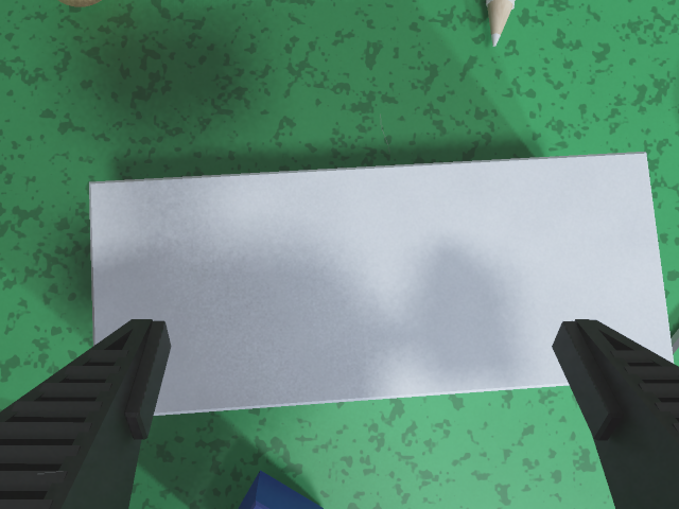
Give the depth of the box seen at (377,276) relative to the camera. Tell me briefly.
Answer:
About 15.0 cm.
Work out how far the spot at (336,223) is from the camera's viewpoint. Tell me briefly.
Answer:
The camera is 15.0 cm from the spot at (336,223).
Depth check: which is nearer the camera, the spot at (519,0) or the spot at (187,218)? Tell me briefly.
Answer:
That's the spot at (187,218).
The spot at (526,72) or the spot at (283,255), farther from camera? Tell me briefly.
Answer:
The spot at (526,72) is farther.
